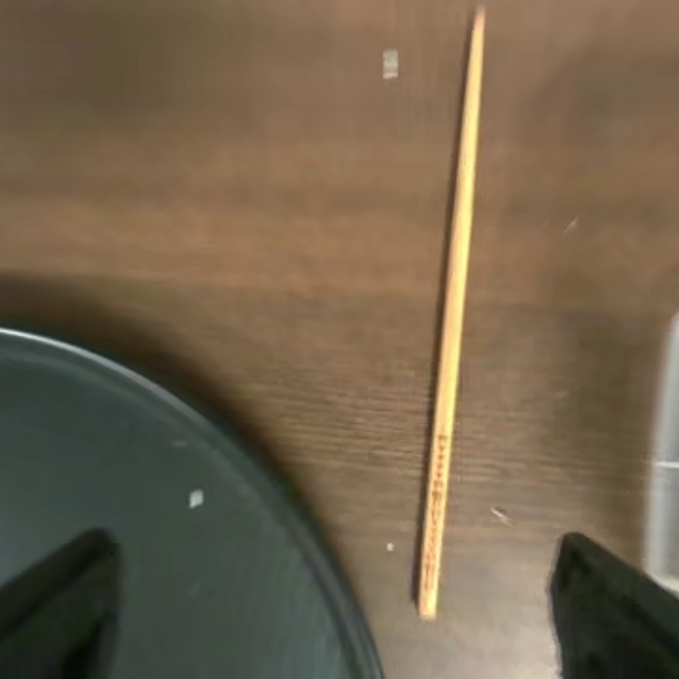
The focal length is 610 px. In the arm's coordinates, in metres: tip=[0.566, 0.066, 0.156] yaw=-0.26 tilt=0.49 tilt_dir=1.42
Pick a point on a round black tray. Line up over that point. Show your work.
Round black tray: pixel (59, 449)
Spot straight below the gripper: (355, 442)
Error right in the picture ≈ -0.127 m
Error up in the picture ≈ -0.005 m
Picture right, in the arm's axes = (cos(yaw), sin(yaw)) = (cos(-0.26), sin(-0.26)) = (0.966, -0.257)
Picture up, in the arm's axes = (-sin(yaw), cos(yaw)) = (0.257, 0.966)
Move = error right × picture right + error up × picture up = -0.127 × (0.966, -0.257) + (-0.005) × (0.257, 0.966) = (-0.124, 0.028) m
Target = tip + move = (0.566, 0.066) + (-0.124, 0.028) = (0.442, 0.094) m
Distance to move = √((-0.124)² + 0.028²) = 0.127 m
Lined up before moving (within 0.02 m)? 0.127 ≥ 0.02, so no
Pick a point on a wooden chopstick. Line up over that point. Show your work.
Wooden chopstick: pixel (470, 132)
Spot straight below the gripper: (355, 442)
Error right in the picture ≈ 0.048 m
Error up in the picture ≈ 0.132 m
Picture right, in the arm's axes = (cos(yaw), sin(yaw)) = (cos(-0.26), sin(-0.26)) = (0.966, -0.257)
Picture up, in the arm's axes = (-sin(yaw), cos(yaw)) = (0.257, 0.966)
Move = error right × picture right + error up × picture up = 0.048 × (0.966, -0.257) + 0.132 × (0.257, 0.966) = (0.080, 0.115) m
Target = tip + move = (0.566, 0.066) + (0.080, 0.115) = (0.646, 0.181) m
Distance to move = √(0.080² + 0.115²) = 0.140 m
Lined up before moving (within 0.02 m)? 0.140 ≥ 0.02, so no
